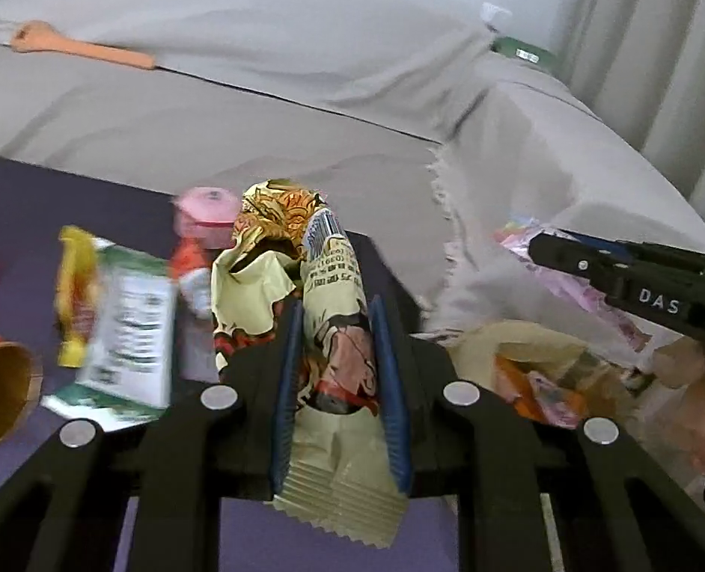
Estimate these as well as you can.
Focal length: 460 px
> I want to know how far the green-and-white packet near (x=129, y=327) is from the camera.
28.6 centimeters
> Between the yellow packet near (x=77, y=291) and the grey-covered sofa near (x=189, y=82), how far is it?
68.8 centimeters
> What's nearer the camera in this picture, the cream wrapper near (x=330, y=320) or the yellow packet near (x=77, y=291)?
the cream wrapper
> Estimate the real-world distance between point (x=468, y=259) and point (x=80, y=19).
101.8 centimeters
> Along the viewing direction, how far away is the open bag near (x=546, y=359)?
44.0 centimeters
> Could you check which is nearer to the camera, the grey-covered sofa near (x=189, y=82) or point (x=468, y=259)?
point (x=468, y=259)
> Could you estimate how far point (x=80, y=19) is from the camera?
81.8 centimeters
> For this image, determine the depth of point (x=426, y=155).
87.6 centimeters
